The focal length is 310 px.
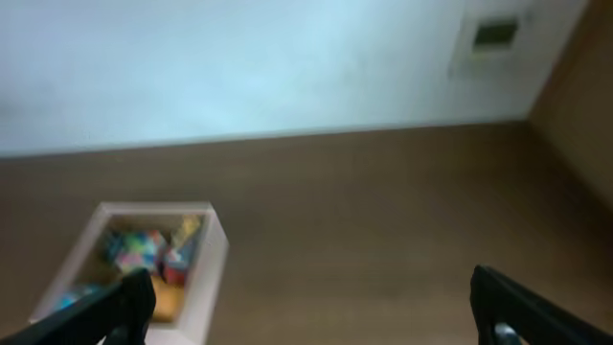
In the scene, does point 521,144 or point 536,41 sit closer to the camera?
point 536,41

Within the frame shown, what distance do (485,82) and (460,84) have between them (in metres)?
0.056

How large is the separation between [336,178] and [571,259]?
0.424 meters

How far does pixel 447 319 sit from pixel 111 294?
0.496 metres

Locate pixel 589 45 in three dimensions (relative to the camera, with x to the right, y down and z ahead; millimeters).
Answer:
(547, -241, 590)

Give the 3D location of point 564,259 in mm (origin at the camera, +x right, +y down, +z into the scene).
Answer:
(432, 146, 510)

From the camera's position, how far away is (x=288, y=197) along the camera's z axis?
0.636 metres

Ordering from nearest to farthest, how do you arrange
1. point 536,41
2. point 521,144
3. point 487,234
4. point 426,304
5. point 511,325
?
point 511,325
point 426,304
point 487,234
point 536,41
point 521,144

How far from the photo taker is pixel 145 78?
2.129 ft

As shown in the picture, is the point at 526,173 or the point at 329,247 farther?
the point at 526,173

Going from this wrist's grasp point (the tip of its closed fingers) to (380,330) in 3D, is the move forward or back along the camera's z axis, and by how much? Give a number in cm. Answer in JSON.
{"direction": "forward", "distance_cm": 35.6}

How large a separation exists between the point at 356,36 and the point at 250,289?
0.503 meters

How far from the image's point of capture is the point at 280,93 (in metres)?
0.692

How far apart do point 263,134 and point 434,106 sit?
416 mm

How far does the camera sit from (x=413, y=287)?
491 mm

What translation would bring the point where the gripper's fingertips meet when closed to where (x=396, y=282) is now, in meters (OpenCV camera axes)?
(0.149, 0.144, 0.404)

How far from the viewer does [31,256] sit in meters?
0.573

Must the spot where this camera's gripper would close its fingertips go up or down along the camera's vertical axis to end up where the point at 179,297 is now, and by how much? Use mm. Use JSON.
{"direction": "down", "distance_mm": 145}

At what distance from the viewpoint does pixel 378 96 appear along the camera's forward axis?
27.83 inches

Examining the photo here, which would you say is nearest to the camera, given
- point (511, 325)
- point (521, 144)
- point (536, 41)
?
point (511, 325)

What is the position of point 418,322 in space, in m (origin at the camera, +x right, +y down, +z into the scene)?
(0.169, 0.223, 0.456)

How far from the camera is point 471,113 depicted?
75.2cm

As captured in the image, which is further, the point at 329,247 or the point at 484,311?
the point at 329,247

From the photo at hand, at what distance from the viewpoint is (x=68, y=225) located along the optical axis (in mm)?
618

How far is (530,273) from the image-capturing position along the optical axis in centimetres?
49.6

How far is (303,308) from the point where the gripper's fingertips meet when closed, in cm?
42.4

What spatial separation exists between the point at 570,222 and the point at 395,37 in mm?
470
